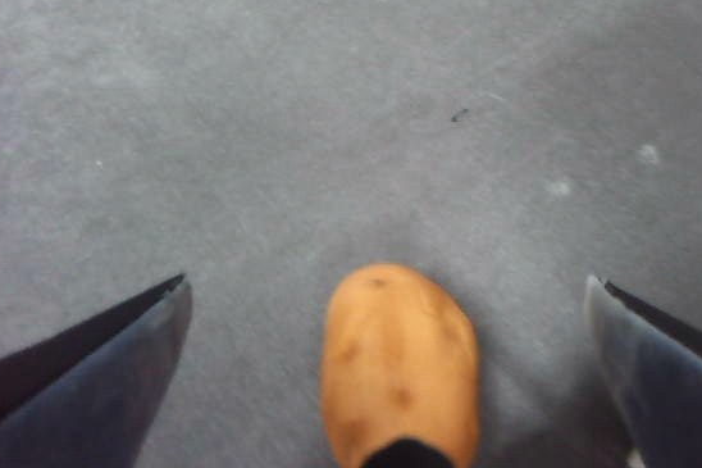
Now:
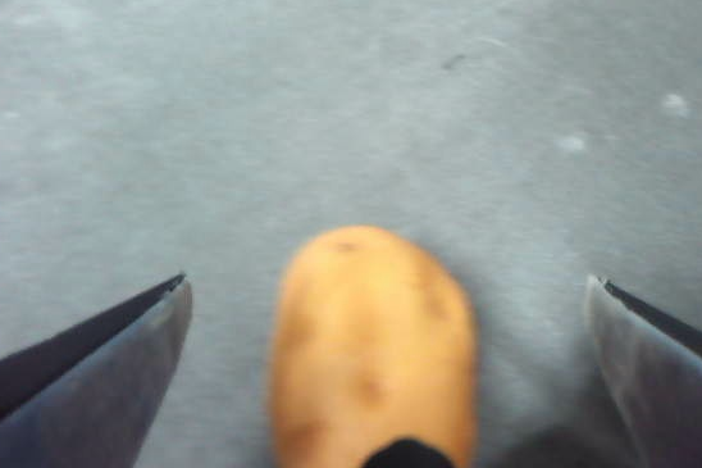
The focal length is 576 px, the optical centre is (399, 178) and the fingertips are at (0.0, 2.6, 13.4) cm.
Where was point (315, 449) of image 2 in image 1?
[360, 439]
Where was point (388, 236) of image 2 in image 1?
[409, 273]
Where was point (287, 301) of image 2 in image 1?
[333, 324]
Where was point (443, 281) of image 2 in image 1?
[453, 308]
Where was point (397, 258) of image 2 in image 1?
[417, 291]
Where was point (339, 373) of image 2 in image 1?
[376, 381]
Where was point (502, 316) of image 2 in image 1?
[501, 336]
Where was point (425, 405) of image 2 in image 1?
[442, 407]
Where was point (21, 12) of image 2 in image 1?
[98, 72]
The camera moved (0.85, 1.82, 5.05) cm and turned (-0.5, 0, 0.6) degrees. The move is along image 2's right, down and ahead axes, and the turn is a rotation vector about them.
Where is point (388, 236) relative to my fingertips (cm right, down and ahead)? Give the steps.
Same point in image 1: (409, 273)
Lens distortion: small
Without the rotation = (409, 273) rotated by (0.5, 0, -0.6) degrees = (410, 268)
Parallax in y = 268 - 236 = 32 px
Pixels from centre = 268 - 178 = 90 px
Depth = (focal length × move down - pixels from centre × move ahead) / parallax = (576 × 1.82 - 90 × 5.05) / 32 = (1048.32 - 454.5) / 32 = 593.82 / 32 = 18.6 cm
Right of the camera = (x - centre x) × depth / focal length = (388 - 399) × 18.6 / 576 = -0.4 cm
Down from the camera = (y - centre y) × depth / focal length = (236 - 178) × 18.6 / 576 = 1.9 cm
From the fingertips = (right, down, depth) - fingertips = (-0.4, 1.9, 18.6) - (0.0, 2.6, 13.4) = (-0.4, -0.7, 5.2) cm
Between the fingers? no
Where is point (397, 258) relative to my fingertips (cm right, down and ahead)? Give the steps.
Same point in image 1: (417, 291)
Lens distortion: small
Without the rotation = (417, 291) rotated by (0.5, 0, -0.6) degrees = (418, 286)
Parallax in y = 286 - 258 = 28 px
Pixels from centre = 286 - 178 = 108 px
Depth = (focal length × move down - pixels from centre × move ahead) / parallax = (576 × 1.82 - 108 × 5.05) / 28 = (1048.32 - 545.4) / 28 = 502.92 / 28 = 18.0 cm
Right of the camera = (x - centre x) × depth / focal length = (397 - 399) × 18.0 / 576 = -0.1 cm
Down from the camera = (y - centre y) × depth / focal length = (258 - 178) × 18.0 / 576 = 2.5 cm
From the fingertips = (right, down, depth) - fingertips = (-0.1, 2.5, 18.0) - (0.0, 2.6, 13.4) = (-0.1, -0.1, 4.6) cm
Between the fingers? no
